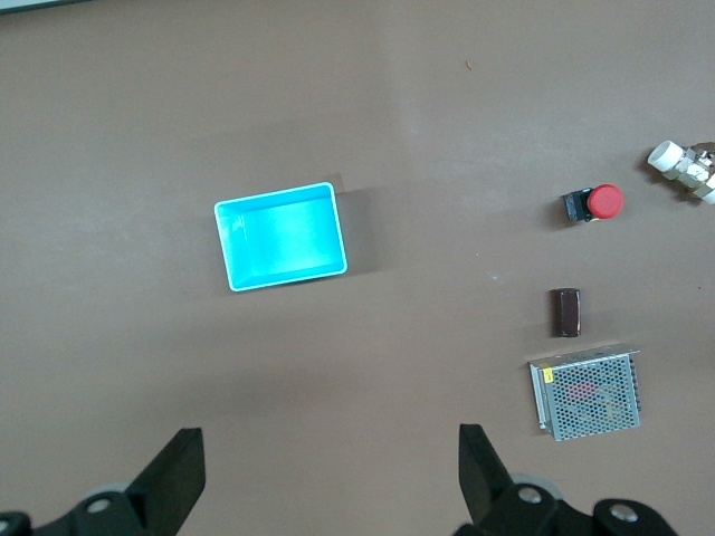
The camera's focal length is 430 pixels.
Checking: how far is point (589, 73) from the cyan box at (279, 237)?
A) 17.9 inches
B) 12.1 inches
A
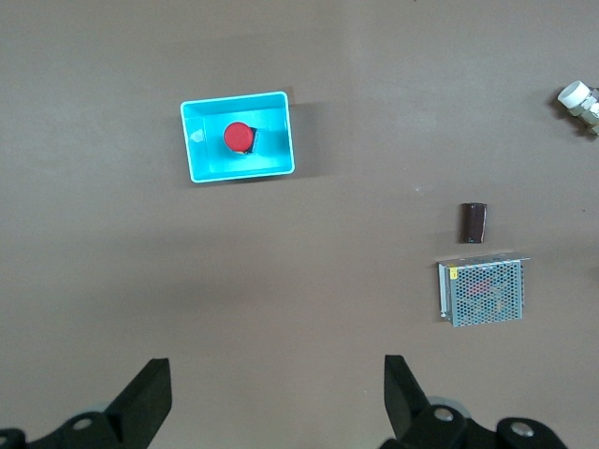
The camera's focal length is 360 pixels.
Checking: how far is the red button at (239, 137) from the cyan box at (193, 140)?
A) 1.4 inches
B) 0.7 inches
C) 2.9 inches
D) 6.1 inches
C
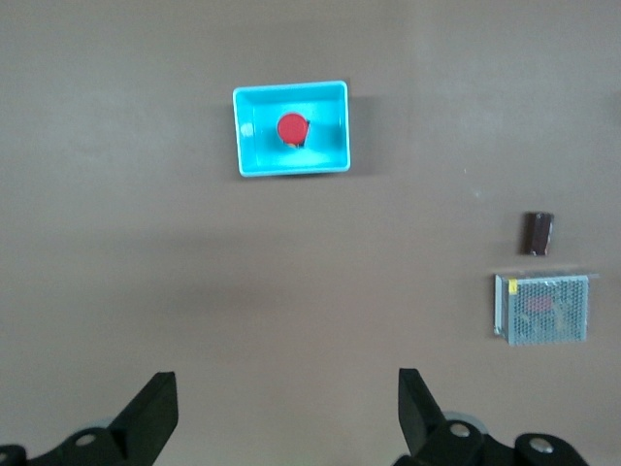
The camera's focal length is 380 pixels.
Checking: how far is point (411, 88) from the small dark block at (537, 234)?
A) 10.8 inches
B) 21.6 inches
A
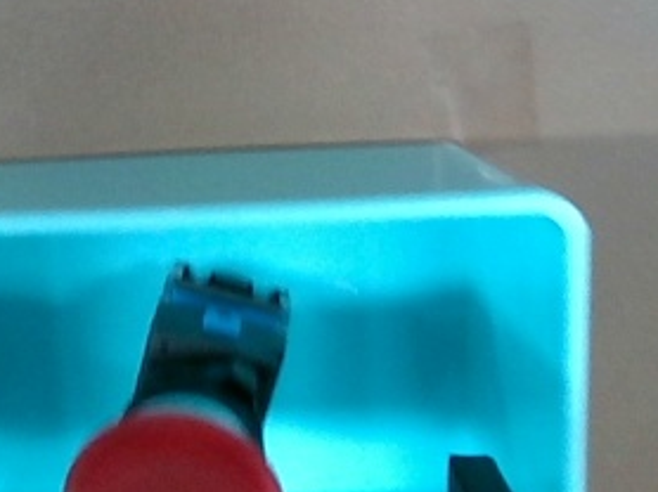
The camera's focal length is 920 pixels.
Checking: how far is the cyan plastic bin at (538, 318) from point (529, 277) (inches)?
0.3 inches
